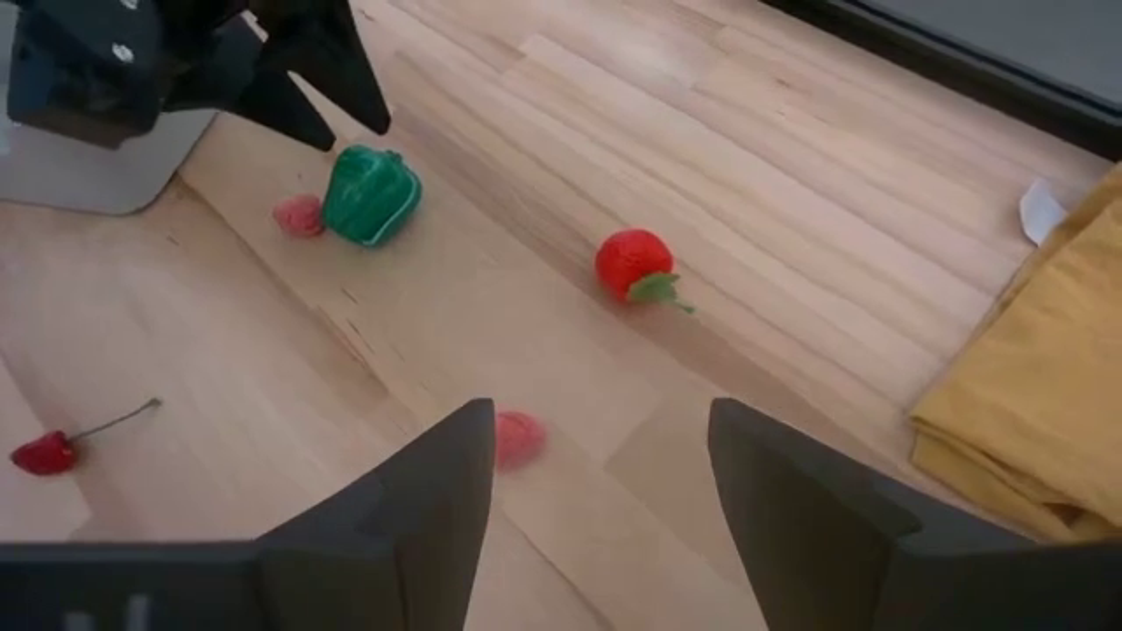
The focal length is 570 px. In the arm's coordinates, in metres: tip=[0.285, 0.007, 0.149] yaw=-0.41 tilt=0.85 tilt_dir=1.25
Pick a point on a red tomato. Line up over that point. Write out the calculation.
Red tomato: pixel (633, 263)
Where the gripper would land: (614, 535)
Gap right in the image ≈ 0.015 m
Gap up in the image ≈ 0.126 m
Image right, in the arm's axes = (cos(yaw), sin(yaw)) = (cos(-0.41), sin(-0.41)) = (0.917, -0.399)
Image up, in the arm's axes = (-sin(yaw), cos(yaw)) = (0.399, 0.917)
Move = gap right × image right + gap up × image up = 0.015 × (0.917, -0.399) + 0.126 × (0.399, 0.917) = (0.064, 0.110) m
New position = tip + move = (0.285, 0.007) + (0.064, 0.110) = (0.349, 0.117) m
Distance to move = √(0.064² + 0.110²) = 0.127 m
Lined up before the move (within 0.02 m)? 0.127 ≥ 0.02, so no
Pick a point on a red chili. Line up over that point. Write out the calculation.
Red chili: pixel (42, 451)
Where the gripper would land: (614, 535)
Gap right in the image ≈ -0.279 m
Gap up in the image ≈ 0.037 m
Image right, in the arm's axes = (cos(yaw), sin(yaw)) = (cos(-0.41), sin(-0.41)) = (0.917, -0.399)
Image up, in the arm's axes = (-sin(yaw), cos(yaw)) = (0.399, 0.917)
Move = gap right × image right + gap up × image up = -0.279 × (0.917, -0.399) + 0.037 × (0.399, 0.917) = (-0.241, 0.145) m
New position = tip + move = (0.285, 0.007) + (-0.241, 0.145) = (0.044, 0.152) m
Distance to move = √((-0.241)² + 0.145²) = 0.281 m
Lined up before the move (within 0.02 m)? 0.281 ≥ 0.02, so no
